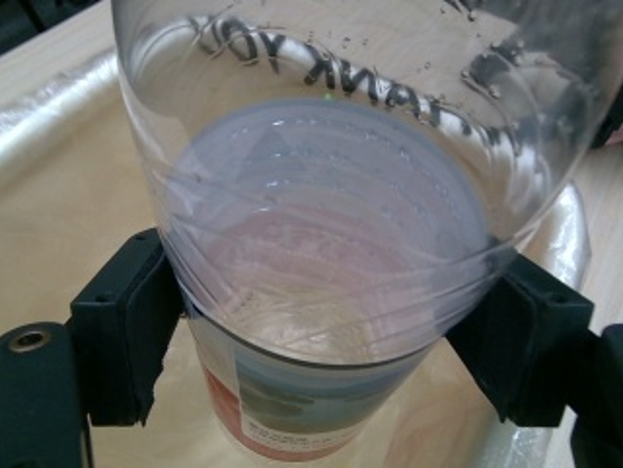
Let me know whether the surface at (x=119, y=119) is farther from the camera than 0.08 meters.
Yep
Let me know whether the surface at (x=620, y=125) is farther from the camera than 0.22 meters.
Yep
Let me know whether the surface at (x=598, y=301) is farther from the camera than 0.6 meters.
Nope
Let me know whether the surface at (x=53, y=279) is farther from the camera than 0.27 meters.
Nope
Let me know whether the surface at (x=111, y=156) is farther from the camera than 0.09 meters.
Yep
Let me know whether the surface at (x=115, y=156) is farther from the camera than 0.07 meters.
Yep
